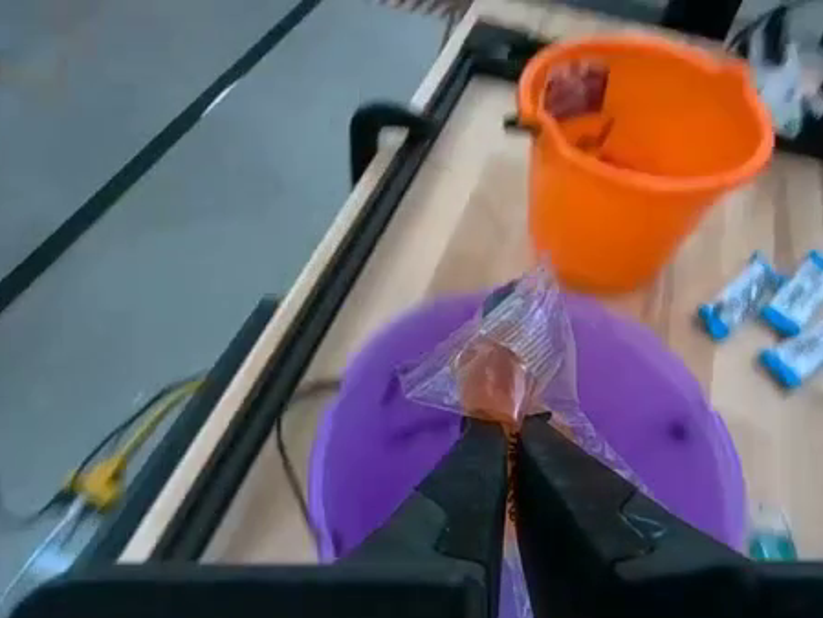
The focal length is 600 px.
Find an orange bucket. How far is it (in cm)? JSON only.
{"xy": [682, 162], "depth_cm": 45.6}
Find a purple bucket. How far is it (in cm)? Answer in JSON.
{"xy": [385, 439], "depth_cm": 31.4}
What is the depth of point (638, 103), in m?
0.458
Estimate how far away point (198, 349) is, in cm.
138.8
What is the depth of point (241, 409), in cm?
37.2
